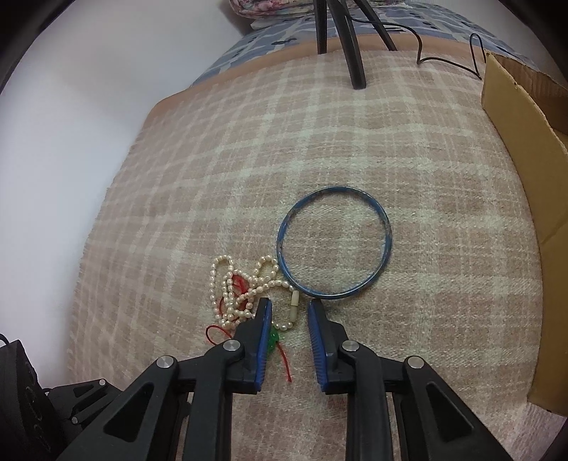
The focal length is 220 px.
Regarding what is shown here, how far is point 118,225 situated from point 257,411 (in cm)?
30.5

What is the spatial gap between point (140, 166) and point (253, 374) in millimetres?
382

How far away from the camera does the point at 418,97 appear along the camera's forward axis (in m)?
0.14

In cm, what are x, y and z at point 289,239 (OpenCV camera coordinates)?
(0.2, -0.5, 13.8)

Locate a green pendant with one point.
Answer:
(273, 338)

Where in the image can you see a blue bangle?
(388,234)

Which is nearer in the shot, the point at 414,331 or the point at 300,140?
the point at 414,331

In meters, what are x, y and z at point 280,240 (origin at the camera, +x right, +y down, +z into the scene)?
(-0.003, -0.004, 0.139)

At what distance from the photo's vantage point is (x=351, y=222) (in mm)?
126

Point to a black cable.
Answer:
(443, 60)

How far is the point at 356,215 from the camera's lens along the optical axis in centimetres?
12.6

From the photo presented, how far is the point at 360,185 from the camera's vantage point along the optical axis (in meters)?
0.13

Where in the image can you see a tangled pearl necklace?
(236, 290)

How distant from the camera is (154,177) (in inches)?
9.90

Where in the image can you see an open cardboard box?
[525, 142]

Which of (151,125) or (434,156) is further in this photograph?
(151,125)

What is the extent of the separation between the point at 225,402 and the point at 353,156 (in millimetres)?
159

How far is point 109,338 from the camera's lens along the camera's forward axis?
18.6cm

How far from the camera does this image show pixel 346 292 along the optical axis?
0.11m

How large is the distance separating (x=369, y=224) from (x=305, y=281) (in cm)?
5.0

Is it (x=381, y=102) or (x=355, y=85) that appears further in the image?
(x=355, y=85)

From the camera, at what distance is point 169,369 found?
0.06 meters
